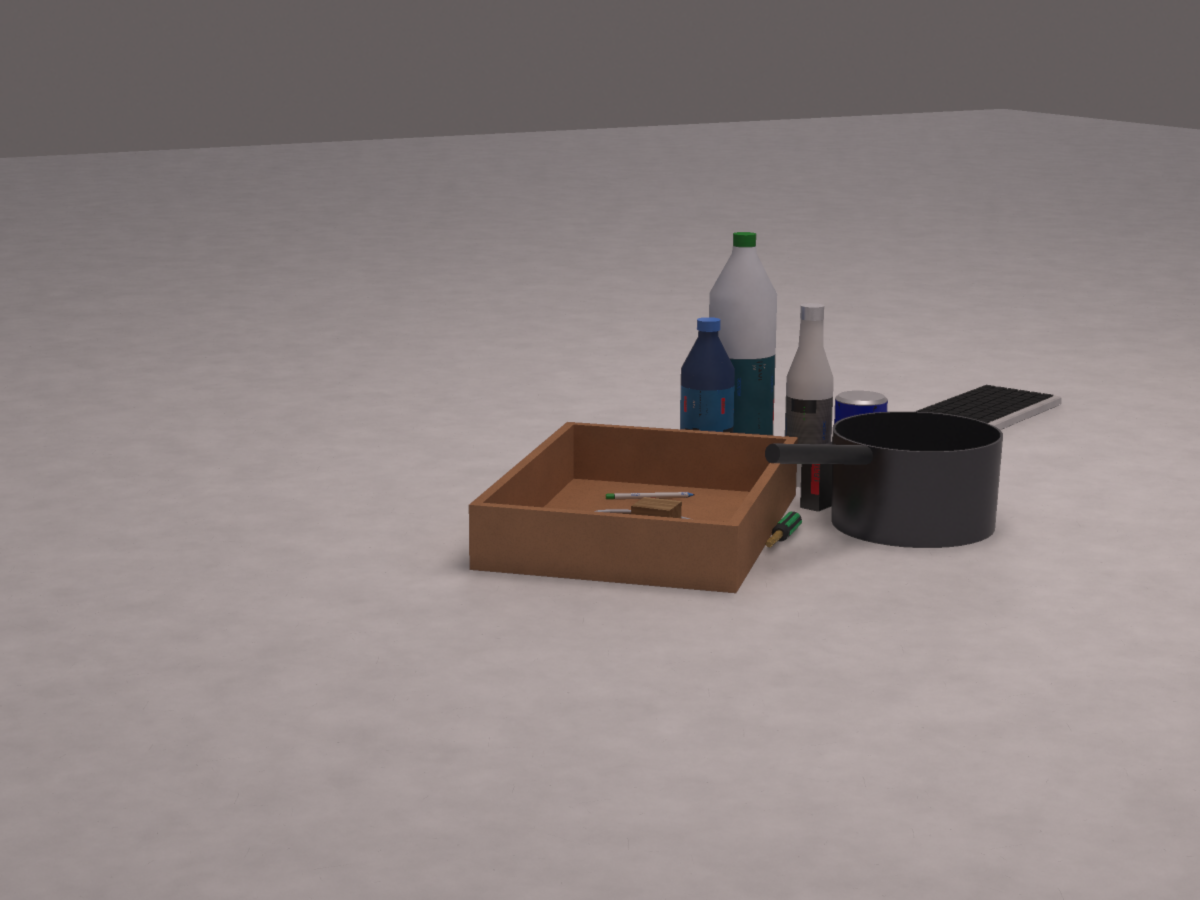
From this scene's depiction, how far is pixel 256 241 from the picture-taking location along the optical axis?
14.823 ft

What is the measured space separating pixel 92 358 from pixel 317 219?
1.707 m

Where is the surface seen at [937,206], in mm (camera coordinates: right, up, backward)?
(901, 650, -5194)

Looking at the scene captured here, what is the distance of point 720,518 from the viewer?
7.682 ft

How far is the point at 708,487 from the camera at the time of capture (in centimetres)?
246.9

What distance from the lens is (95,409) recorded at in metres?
2.884

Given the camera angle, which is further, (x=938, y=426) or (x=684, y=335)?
(x=684, y=335)

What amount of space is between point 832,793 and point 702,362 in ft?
3.137

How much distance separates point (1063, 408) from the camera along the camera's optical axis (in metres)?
2.924

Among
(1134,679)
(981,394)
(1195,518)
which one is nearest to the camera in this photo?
(1134,679)

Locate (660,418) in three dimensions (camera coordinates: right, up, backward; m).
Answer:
(0.089, 0.046, -2.848)

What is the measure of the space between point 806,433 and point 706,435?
129 mm

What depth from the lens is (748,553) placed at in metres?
2.138

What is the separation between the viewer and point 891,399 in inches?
117.15

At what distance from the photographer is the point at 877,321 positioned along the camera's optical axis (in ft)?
11.794

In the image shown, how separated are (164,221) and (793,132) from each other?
306.6 cm

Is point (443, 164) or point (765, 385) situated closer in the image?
point (765, 385)
